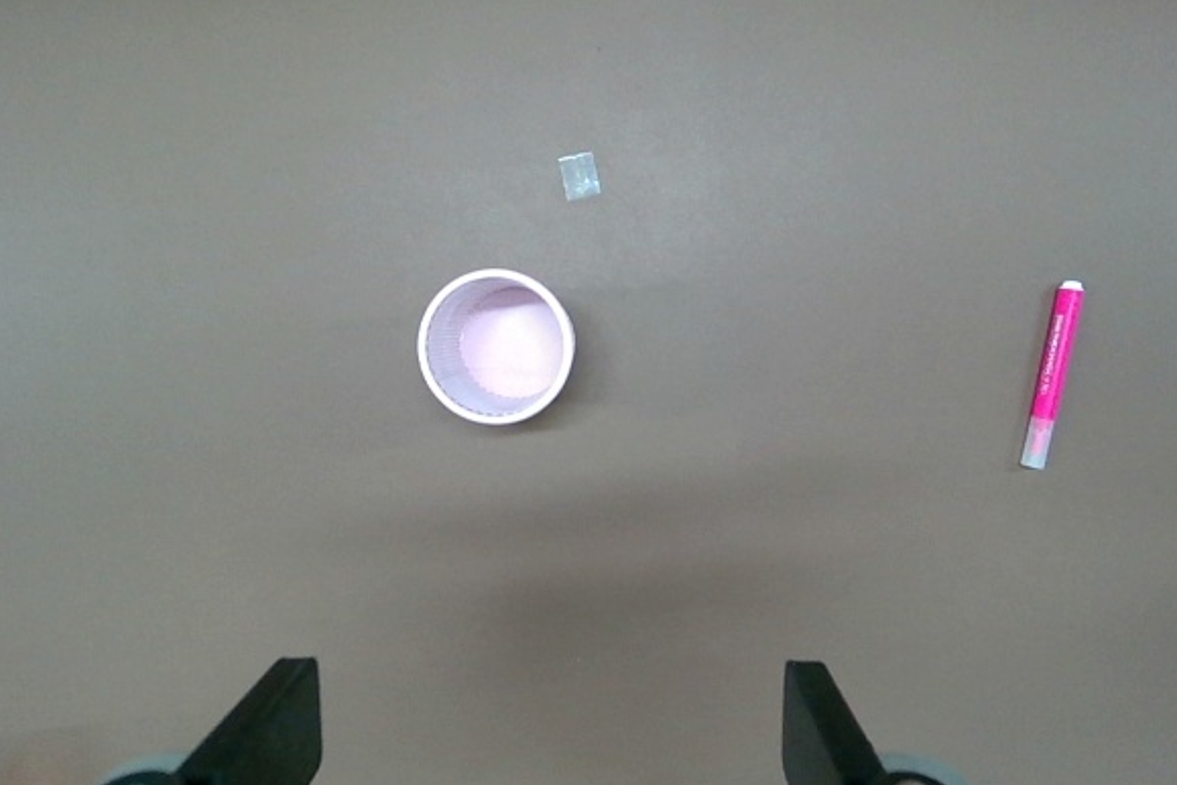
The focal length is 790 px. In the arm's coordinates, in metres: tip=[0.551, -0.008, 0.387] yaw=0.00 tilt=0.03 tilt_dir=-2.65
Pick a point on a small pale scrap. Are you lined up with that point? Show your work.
Small pale scrap: at (580, 179)
Going straight down, the gripper lands at: (603, 414)
Offset right in the image ≈ -0.012 m
Offset up in the image ≈ 0.160 m
Image right, in the arm's axes = (cos(yaw), sin(yaw)) = (cos(0.00), sin(0.00)) = (1.000, 0.000)
Image up, in the arm's axes = (-sin(yaw), cos(yaw)) = (0.000, 1.000)
Move = offset right × image right + offset up × image up = -0.012 × (1.000, 0.000) + 0.160 × (0.000, 1.000) = (-0.012, 0.160) m
Goal = tip + move = (0.551, -0.008) + (-0.012, 0.160) = (0.539, 0.152) m
Length of the move = √((-0.012)² + 0.160²) = 0.160 m
Lined up (within 0.02 m)? 0.160 ≥ 0.02, so no
